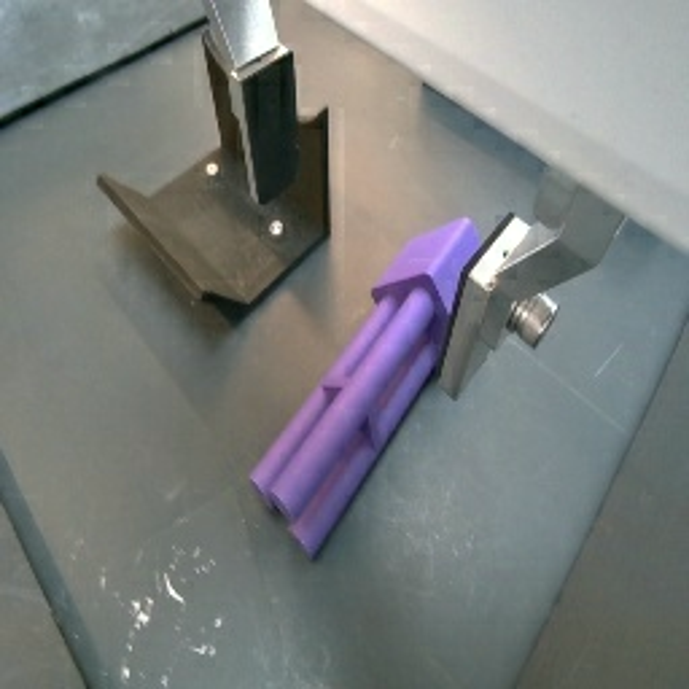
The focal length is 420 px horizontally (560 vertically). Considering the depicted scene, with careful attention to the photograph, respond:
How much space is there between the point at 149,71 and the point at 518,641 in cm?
47.1

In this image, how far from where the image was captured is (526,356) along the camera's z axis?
25.6cm

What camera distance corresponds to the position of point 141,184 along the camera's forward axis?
337 mm

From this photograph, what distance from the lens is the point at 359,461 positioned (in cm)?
20.8

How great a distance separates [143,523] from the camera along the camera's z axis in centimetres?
21.2

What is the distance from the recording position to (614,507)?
0.657 feet

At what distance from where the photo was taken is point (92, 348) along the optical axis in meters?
0.262

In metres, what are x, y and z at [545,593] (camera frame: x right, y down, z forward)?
(0.097, 0.087, 0.194)

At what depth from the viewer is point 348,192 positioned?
33.0 centimetres

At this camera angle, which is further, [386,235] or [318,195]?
[386,235]

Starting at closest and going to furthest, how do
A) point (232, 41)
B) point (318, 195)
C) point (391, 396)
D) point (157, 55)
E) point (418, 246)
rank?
point (232, 41) < point (391, 396) < point (418, 246) < point (318, 195) < point (157, 55)

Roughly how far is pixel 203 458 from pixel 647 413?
243 mm

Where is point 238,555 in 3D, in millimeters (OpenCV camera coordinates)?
(-48, 77, 204)

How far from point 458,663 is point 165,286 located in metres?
0.240

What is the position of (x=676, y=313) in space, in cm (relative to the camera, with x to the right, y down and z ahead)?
(22.1, -1.5, 27.0)

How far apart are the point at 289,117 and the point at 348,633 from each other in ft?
0.544

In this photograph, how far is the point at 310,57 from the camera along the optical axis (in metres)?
0.431

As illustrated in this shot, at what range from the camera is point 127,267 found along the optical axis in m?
0.294

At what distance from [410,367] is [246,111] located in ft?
0.427

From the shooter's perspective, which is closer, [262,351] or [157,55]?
[262,351]

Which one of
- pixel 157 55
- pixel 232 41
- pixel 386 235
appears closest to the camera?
pixel 232 41

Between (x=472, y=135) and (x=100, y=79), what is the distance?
0.361 meters

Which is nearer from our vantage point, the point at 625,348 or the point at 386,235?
the point at 625,348
